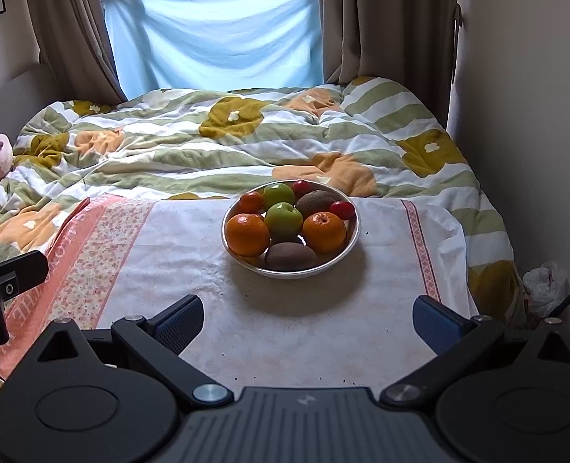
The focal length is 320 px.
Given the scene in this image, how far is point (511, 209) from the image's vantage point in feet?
3.02

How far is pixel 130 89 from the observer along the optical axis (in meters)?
1.63

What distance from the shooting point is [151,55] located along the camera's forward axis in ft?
4.92

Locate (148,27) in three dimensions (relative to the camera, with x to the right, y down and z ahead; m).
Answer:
(-0.747, -1.073, 1.394)

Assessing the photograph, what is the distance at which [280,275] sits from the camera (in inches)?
15.85

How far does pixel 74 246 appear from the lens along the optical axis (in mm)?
516

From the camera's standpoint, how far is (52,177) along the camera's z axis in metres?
1.02

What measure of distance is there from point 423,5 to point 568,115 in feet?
2.79

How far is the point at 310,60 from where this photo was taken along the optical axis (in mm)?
1503

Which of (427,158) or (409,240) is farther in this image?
(427,158)

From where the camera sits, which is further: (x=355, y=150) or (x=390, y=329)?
(x=355, y=150)

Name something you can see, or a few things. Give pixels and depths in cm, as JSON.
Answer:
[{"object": "blue sheet", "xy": [217, 38], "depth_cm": 144.7}, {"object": "white cloth", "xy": [178, 267], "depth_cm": 47.0}, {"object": "white plastic bag", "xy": [547, 284], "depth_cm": 65.0}, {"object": "white bowl", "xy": [351, 240], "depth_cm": 44.6}]

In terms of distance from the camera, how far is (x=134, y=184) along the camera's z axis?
98.4 centimetres

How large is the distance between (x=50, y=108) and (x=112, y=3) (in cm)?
67.0

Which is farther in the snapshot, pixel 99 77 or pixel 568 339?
pixel 99 77

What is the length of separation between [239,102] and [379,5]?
694 millimetres

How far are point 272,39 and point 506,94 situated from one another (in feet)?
3.69

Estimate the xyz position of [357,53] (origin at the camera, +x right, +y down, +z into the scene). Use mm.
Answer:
(290, -732, 1183)
